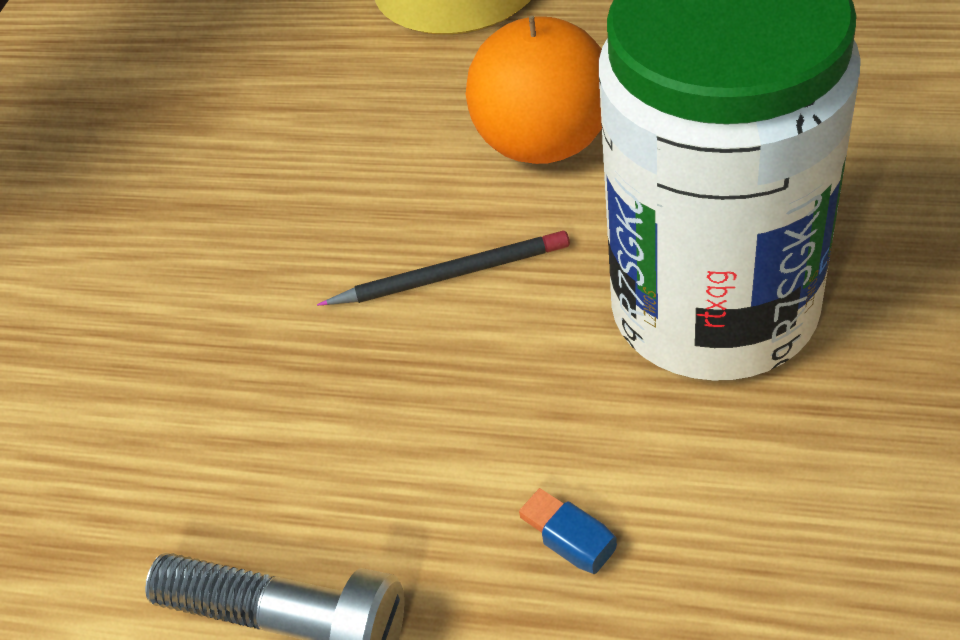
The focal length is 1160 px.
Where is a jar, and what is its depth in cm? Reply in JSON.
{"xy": [724, 174], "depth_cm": 38.4}
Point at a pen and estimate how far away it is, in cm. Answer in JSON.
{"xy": [452, 269], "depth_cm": 52.7}
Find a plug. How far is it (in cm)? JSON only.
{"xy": [570, 531], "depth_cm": 42.8}
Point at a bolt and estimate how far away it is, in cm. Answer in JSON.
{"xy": [279, 600], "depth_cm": 40.8}
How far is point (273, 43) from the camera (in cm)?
66.4
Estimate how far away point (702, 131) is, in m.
0.376
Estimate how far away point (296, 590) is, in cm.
41.0
